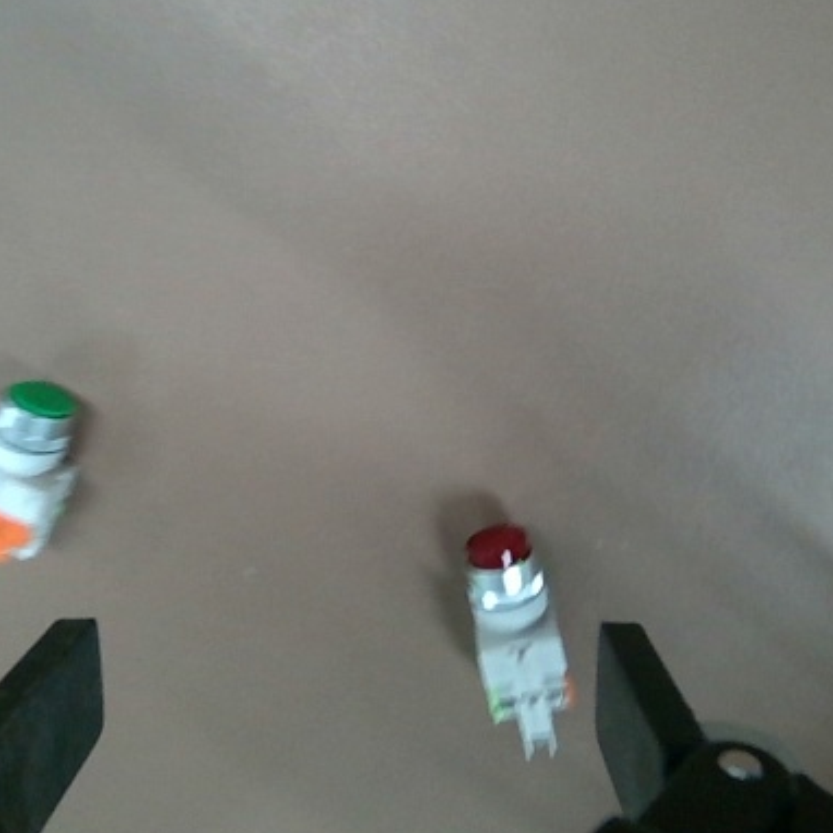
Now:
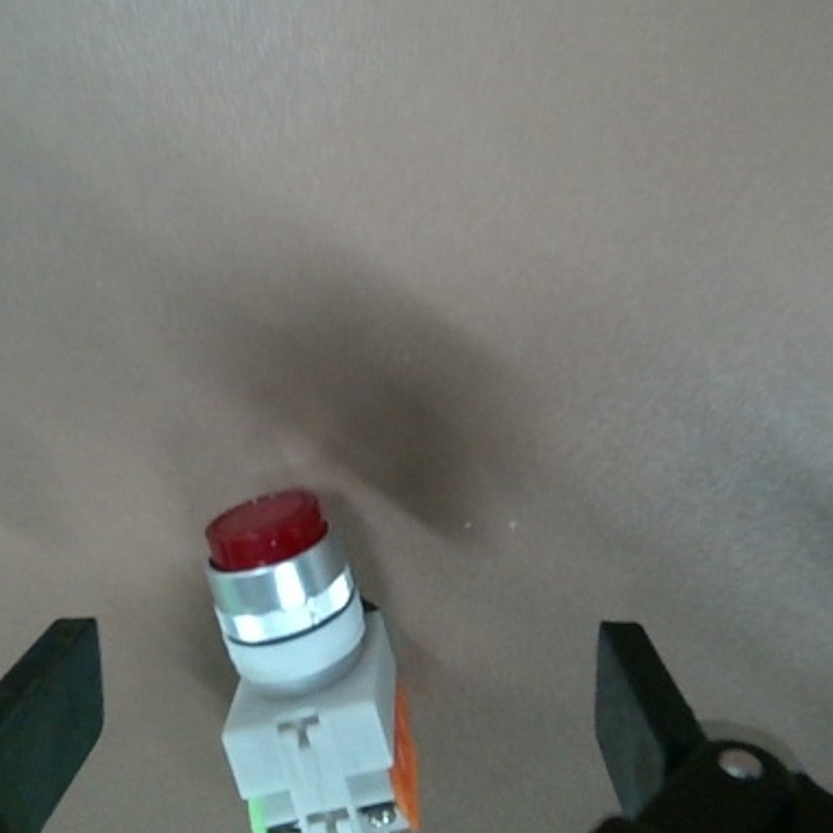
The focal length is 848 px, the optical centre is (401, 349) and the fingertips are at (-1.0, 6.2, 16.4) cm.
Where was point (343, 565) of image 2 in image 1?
[538, 566]
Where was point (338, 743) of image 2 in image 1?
[539, 658]
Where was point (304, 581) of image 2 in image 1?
[522, 575]
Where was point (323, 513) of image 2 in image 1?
[526, 538]
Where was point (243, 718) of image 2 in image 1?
[487, 645]
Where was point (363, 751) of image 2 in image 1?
[551, 662]
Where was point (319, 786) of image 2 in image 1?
[528, 679]
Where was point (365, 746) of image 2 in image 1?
[553, 660]
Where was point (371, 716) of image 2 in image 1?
[557, 644]
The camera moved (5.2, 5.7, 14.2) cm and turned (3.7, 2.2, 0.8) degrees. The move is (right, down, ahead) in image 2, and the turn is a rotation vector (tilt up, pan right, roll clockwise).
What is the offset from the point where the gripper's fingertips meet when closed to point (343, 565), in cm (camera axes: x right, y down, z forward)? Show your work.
Same point in image 1: (538, 566)
Lens distortion: small
With the camera's turn undone = (538, 566) rotated by (-3.7, -2.2, -0.8) degrees = (510, 622)
Parallax in x = 510 − 343 = 167 px
Pixels from centre = 510 − 401 = 109 px
Depth = (focal length × move right − pixels from centre × move ahead) / parallax = (848 × 5.2 − 109 × 14.2) / 167 = (4409.6 − 1547.8) / 167 = 2861.8 / 167 = 17.1 cm
Right of the camera = (x − centre x) × depth / focal length = (343 − 401) × 17.1 / 848 = -1.2 cm
Down from the camera = (y − centre y) × depth / focal length = (565 − 349) × 17.1 / 848 = 4.4 cm
From the fingertips = (right, down, depth) − fingertips = (-1.2, 4.4, 17.1) − (-1.0, 6.2, 16.4) = (-0.2, -1.8, 0.7) cm
Is that point where the fingertips would close? maybe
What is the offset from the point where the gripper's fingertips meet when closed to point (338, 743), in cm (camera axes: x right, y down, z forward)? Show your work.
Same point in image 1: (539, 658)
Lens distortion: small
With the camera's turn undone = (539, 658) rotated by (-3.7, -2.2, -0.8) degrees = (514, 718)
Parallax in x = 514 − 338 = 176 px
Pixels from centre = 514 − 401 = 113 px
Depth = (focal length × move right − pixels from centre × move ahead) / parallax = (848 × 5.2 − 113 × 14.2) / 176 = (4409.6 − 1604.6) / 176 = 2805 / 176 = 15.9 cm
Right of the camera = (x − centre x) × depth / focal length = (338 − 401) × 15.9 / 848 = -1.2 cm
Down from the camera = (y − centre y) × depth / focal length = (743 − 349) × 15.9 / 848 = 7.4 cm
From the fingertips = (right, down, depth) − fingertips = (-1.2, 7.4, 15.9) − (-1.0, 6.2, 16.4) = (-0.2, 1.2, -0.5) cm
Is that point where the fingertips would close? maybe
